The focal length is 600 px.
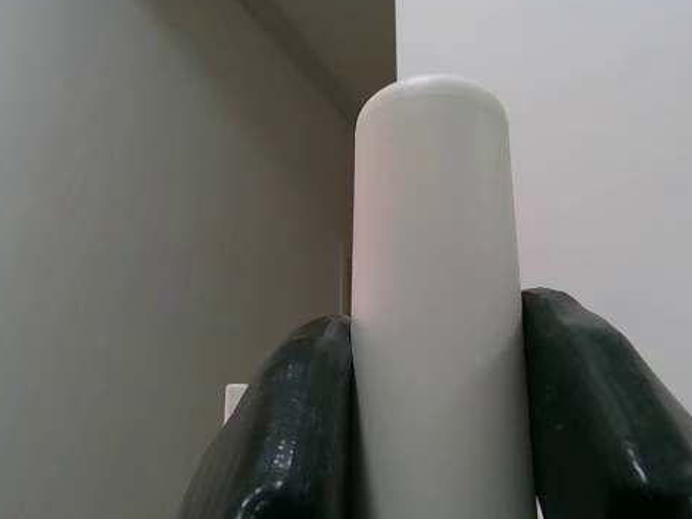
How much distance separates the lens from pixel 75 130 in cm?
92.0

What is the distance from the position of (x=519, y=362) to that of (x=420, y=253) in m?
0.02

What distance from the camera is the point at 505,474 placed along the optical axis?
76 mm

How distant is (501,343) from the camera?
0.08 metres

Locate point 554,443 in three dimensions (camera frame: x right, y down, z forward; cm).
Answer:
(2.5, 2.2, 7.0)

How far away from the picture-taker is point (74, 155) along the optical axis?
913mm

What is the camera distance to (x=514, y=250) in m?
0.09

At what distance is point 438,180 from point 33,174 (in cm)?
90.4

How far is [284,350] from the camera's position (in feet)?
0.25

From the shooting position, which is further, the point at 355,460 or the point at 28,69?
the point at 28,69

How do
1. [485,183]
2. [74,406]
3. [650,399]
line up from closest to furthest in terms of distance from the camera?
[650,399] → [485,183] → [74,406]

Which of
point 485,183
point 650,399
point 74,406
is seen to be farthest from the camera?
point 74,406

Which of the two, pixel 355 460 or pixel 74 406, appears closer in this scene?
pixel 355 460

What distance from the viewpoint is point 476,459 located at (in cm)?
7.5

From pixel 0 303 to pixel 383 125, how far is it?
0.86 meters

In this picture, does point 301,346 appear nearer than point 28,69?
Yes

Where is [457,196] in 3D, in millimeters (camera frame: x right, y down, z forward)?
(16, -9, 85)

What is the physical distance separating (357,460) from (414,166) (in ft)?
0.14

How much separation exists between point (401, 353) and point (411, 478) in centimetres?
1.6

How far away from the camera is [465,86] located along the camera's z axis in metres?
0.09

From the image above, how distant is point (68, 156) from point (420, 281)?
0.93 m

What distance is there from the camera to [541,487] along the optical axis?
74 mm

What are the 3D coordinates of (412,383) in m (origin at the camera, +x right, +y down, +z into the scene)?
(0.009, 0.016, 0.079)
